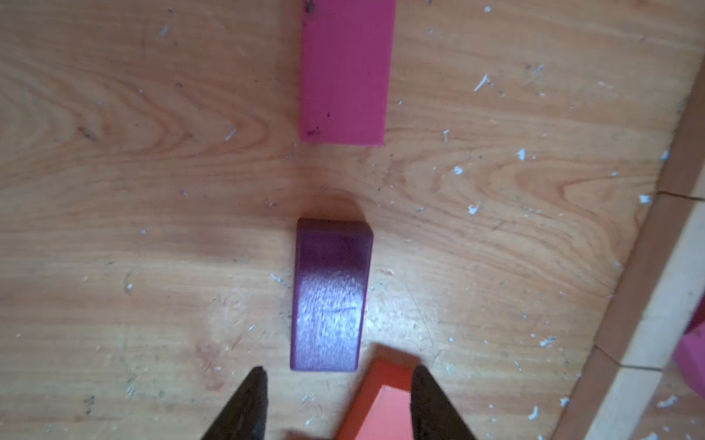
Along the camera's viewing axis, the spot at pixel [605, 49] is 11.6 centimetres out.
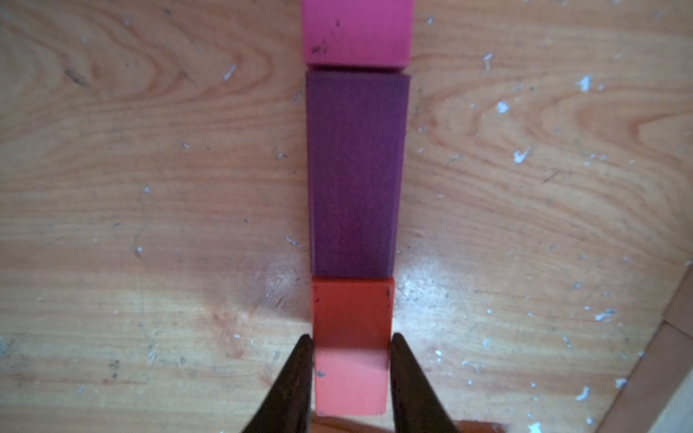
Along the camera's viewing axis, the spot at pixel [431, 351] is 11.0 centimetres out.
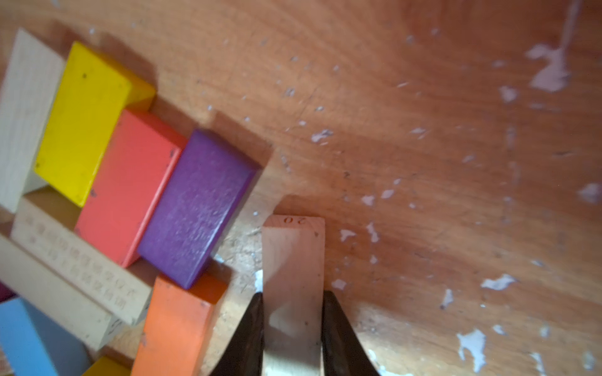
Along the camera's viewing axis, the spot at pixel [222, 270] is 10.5 centimetres out.
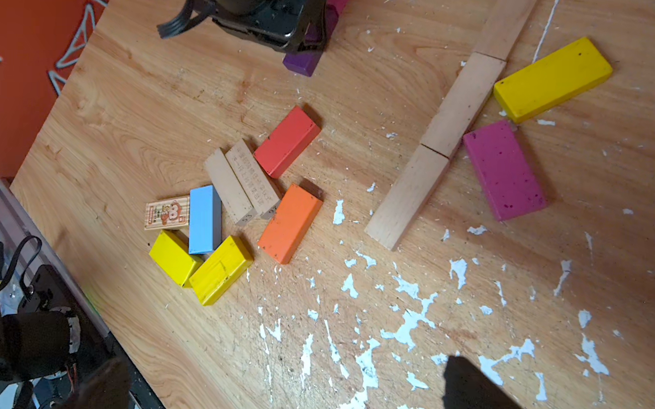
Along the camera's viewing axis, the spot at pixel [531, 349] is 23.5 centimetres out.
